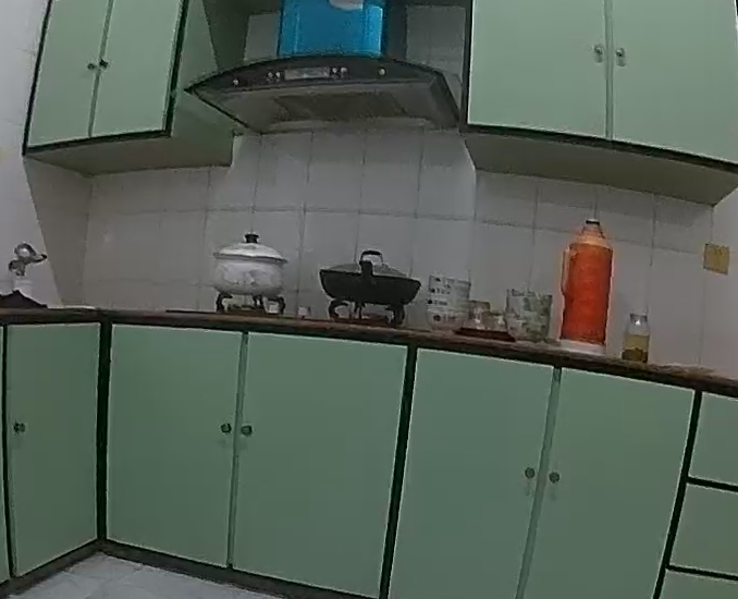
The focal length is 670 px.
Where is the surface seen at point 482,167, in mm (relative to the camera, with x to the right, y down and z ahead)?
(362, -439, 2122)

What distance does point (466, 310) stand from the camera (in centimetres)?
174.5

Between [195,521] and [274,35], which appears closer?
[195,521]

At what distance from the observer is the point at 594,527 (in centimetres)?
151.0

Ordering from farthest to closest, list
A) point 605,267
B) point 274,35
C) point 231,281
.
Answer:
point 274,35, point 231,281, point 605,267

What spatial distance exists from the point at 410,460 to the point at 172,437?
0.691 metres

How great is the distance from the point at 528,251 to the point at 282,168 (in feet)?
2.906

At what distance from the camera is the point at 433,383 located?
1.636 meters

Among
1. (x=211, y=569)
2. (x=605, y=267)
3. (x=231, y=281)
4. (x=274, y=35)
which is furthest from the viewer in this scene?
(x=274, y=35)

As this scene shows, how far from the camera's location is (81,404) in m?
1.789

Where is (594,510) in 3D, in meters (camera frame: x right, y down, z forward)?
(0.560, 0.488, 1.512)

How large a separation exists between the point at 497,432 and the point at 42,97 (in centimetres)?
188.6

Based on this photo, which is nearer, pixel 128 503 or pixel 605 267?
pixel 605 267

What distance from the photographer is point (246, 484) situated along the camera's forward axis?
1758mm

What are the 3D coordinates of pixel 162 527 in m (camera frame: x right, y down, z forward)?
(-0.612, 0.655, 1.821)

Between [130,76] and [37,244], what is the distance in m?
0.714

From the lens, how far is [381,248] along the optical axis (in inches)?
87.55

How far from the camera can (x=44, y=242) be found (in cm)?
228.0

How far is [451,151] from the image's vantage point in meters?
2.190

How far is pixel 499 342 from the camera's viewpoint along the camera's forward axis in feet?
5.266

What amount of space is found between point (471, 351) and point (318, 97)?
36.11 inches

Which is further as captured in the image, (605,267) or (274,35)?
(274,35)

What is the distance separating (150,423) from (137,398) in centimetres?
8.4
